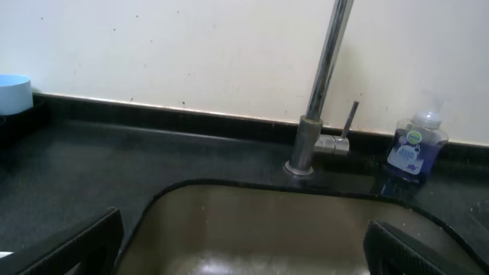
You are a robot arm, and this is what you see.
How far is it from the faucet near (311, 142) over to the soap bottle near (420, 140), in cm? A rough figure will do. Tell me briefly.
From the faucet near (311, 142) to the soap bottle near (420, 140) it is 19 centimetres.
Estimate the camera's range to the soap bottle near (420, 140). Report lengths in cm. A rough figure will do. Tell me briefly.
The camera sees the soap bottle near (420, 140) at a depth of 43 centimetres.
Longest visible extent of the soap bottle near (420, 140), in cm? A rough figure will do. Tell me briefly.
The span of the soap bottle near (420, 140) along its longest direction is 14 centimetres.
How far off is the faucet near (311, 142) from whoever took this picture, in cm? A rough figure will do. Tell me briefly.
In this image, the depth of the faucet near (311, 142) is roughly 42 centimetres.
